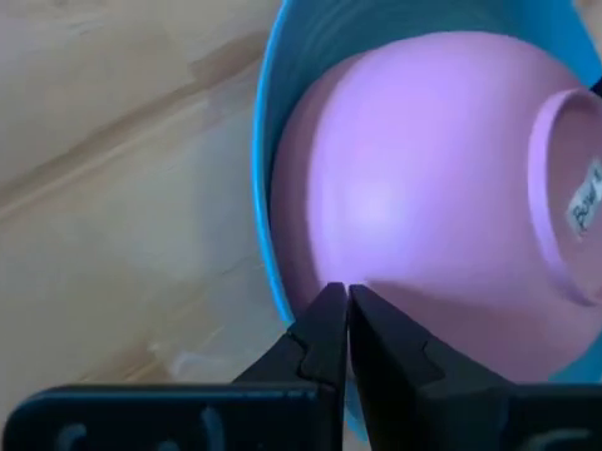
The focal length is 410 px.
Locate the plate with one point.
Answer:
[270, 188]

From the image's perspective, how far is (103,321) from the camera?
14.4cm

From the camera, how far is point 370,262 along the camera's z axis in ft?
0.346

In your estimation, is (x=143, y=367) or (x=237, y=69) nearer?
(x=143, y=367)

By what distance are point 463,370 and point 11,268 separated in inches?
5.35

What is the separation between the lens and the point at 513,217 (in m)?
0.100

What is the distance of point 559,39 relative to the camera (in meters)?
0.172

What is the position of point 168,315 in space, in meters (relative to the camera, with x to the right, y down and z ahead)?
(-0.051, 0.035, 0.158)

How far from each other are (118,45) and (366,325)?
141 millimetres

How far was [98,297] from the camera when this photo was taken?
5.66 inches

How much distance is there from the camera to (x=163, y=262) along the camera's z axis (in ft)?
0.518

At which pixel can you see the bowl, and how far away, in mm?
(445, 199), 101 mm

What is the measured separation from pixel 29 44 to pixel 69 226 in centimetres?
6.2

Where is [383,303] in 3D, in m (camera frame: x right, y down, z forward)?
(0.018, 0.017, 0.090)

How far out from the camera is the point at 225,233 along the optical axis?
17.4 cm

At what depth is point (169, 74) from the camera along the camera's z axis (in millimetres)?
165

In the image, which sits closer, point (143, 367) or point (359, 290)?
point (359, 290)

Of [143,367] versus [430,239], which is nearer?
[430,239]

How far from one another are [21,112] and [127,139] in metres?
0.033
